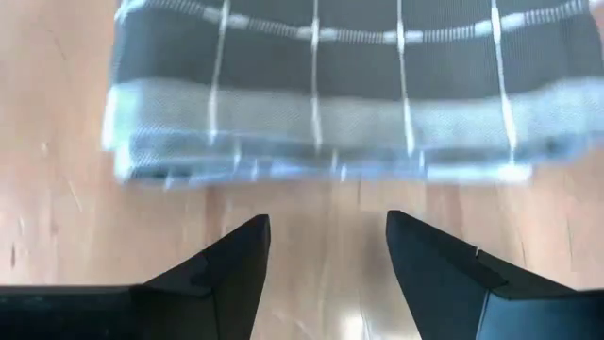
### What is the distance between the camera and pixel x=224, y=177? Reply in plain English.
The picture puts pixel x=224, y=177 at a depth of 122 mm.

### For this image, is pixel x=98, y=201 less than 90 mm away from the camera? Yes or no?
no

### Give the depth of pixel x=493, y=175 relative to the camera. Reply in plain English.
Relative to the camera, pixel x=493, y=175 sits at a depth of 125 mm.

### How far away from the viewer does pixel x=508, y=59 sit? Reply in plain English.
The distance from the camera to pixel x=508, y=59 comes out to 128 mm.

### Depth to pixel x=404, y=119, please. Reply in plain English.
Pixel x=404, y=119 is at a depth of 122 mm.

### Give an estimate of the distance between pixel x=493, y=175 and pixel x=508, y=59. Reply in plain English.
The straight-line distance between pixel x=493, y=175 and pixel x=508, y=59 is 50 mm.

